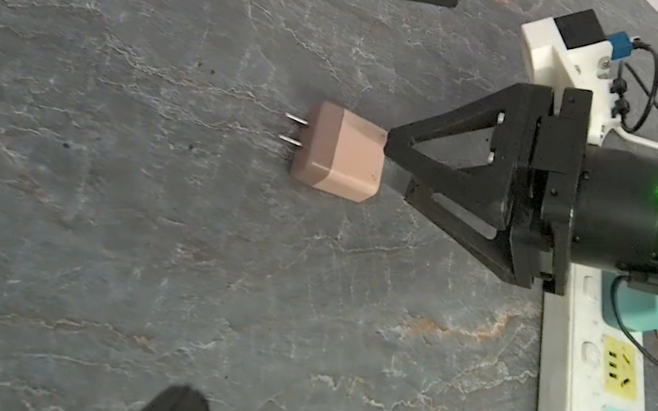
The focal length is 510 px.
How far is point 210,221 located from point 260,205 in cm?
2.6

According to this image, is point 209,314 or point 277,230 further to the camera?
point 277,230

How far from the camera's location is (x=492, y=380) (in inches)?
12.91

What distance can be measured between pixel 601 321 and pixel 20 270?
326 millimetres

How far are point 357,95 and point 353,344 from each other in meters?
0.139

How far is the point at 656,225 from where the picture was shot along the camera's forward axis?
0.195 metres

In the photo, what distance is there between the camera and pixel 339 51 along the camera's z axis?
0.329 meters

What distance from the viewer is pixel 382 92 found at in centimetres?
33.7

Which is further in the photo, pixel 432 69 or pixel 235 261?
pixel 432 69

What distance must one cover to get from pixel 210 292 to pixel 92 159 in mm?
79

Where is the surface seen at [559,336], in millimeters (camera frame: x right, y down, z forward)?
(154, 82, 336)

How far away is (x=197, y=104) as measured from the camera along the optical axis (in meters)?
0.286

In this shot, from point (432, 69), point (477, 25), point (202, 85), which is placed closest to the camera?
point (202, 85)

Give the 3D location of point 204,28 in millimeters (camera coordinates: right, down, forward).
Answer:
(-66, -93, 295)

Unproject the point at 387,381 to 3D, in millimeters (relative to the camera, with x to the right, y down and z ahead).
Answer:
(35, 89, 299)

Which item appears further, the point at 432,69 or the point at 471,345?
the point at 432,69

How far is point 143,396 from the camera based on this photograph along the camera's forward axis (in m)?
0.254

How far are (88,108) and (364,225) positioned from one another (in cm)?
15.1

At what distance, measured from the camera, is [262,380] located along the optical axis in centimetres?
27.3

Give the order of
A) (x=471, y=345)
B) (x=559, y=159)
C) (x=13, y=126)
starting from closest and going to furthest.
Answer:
(x=559, y=159) < (x=13, y=126) < (x=471, y=345)

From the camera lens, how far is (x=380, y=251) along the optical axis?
0.313 m

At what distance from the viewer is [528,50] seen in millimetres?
267

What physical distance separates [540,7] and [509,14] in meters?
0.051
